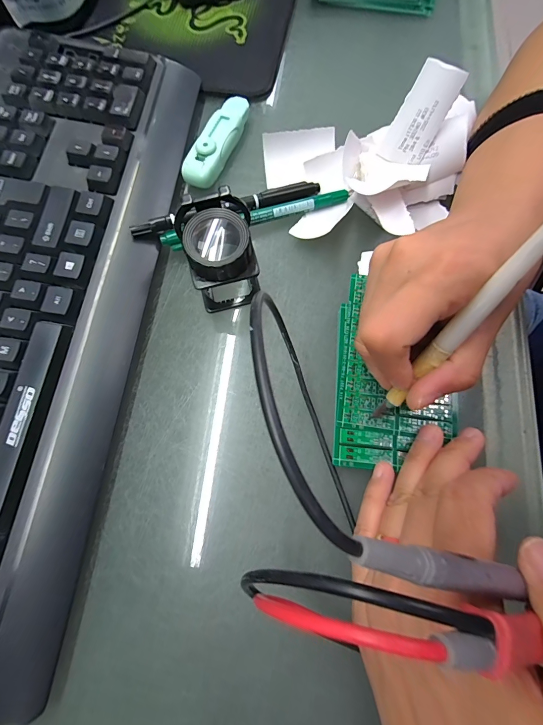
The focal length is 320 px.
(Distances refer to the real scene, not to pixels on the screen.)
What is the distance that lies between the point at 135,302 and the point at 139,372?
0.046 meters

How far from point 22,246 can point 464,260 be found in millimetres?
250

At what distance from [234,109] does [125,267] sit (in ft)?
0.535

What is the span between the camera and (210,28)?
0.311m

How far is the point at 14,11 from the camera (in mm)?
285

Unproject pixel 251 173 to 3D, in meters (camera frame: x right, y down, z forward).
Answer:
(-0.016, -0.156, 0.269)

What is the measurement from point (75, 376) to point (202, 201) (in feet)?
0.416

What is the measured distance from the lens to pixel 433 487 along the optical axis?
0.496ft

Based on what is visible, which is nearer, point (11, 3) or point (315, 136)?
point (315, 136)

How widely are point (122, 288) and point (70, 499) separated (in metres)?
0.130

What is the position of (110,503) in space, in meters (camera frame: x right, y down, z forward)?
(-0.095, 0.083, 0.192)

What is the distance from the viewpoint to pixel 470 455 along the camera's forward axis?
0.539 feet

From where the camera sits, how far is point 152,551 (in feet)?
0.602

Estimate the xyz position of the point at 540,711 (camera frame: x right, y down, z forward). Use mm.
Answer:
(77, 100, 93)

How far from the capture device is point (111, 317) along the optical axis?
0.207 meters

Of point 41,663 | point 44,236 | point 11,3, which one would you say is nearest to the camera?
point 41,663

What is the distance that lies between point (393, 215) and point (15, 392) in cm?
25.2

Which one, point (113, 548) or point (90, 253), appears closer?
point (113, 548)

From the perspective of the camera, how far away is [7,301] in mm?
194

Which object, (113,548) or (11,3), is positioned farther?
(11,3)

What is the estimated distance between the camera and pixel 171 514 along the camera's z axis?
189 millimetres

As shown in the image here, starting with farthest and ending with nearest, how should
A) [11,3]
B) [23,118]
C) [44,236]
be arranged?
[11,3] → [23,118] → [44,236]

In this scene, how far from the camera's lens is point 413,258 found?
14.7 centimetres
